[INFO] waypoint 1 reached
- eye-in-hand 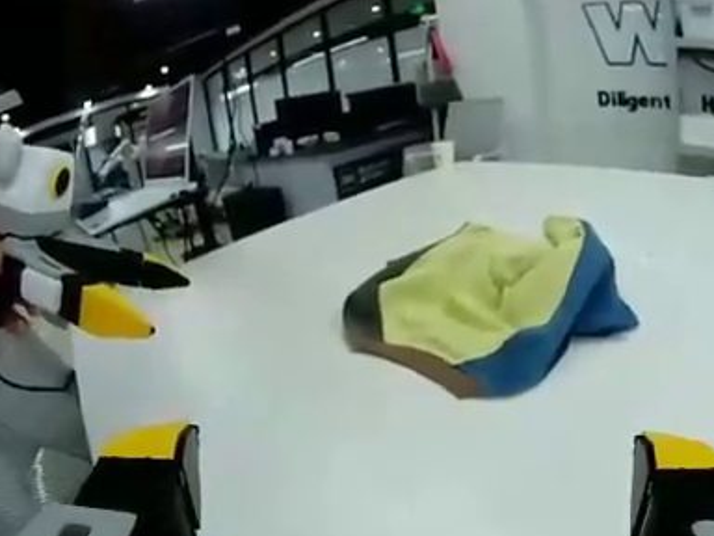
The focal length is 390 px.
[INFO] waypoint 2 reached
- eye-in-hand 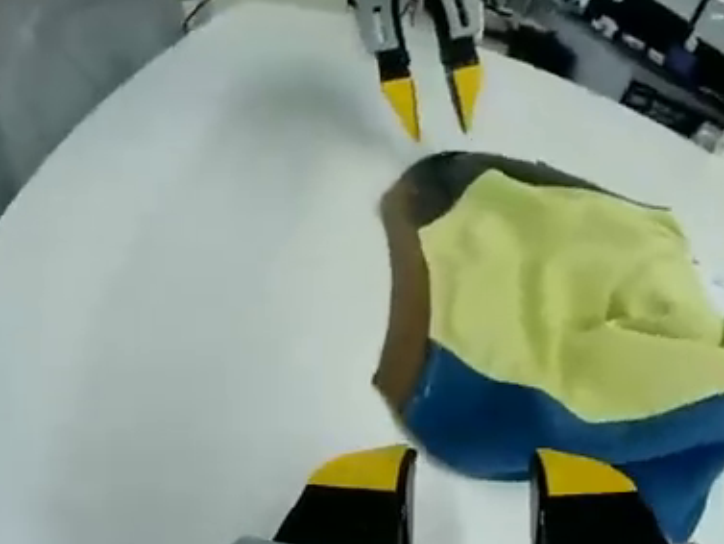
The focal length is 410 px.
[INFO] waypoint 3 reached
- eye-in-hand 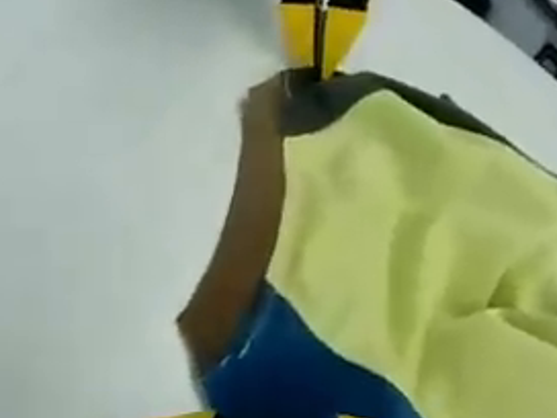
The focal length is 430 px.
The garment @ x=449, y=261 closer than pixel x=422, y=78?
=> Yep
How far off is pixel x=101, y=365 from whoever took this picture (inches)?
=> 4.8 in
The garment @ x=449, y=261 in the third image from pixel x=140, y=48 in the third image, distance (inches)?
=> 7.5 in
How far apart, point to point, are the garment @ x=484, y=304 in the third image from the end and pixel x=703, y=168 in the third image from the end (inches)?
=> 89.7 in
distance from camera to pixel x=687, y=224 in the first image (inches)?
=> 18.5 in
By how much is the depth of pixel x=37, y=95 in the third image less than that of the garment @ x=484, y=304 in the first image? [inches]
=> 8.1 in
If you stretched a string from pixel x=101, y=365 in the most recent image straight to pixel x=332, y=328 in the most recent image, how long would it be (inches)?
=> 3.3 in
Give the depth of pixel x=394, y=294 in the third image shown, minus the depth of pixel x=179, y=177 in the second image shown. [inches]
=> -2.7 in
